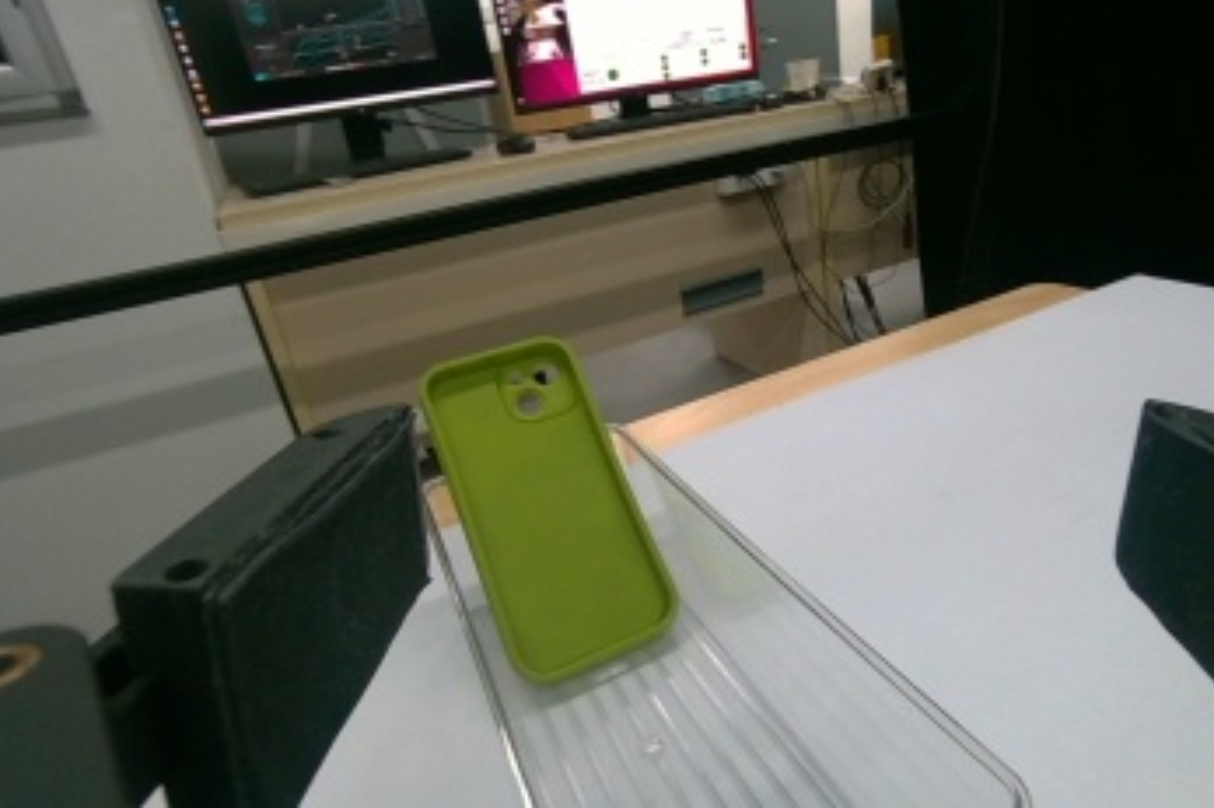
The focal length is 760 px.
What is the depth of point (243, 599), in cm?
6.0
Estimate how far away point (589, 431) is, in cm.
36.8
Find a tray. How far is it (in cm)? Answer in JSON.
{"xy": [753, 711], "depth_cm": 29.2}
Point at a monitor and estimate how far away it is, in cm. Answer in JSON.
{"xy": [617, 33], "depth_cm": 179.0}
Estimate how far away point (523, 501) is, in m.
0.346
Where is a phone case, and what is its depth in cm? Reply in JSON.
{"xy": [579, 589], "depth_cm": 33.2}
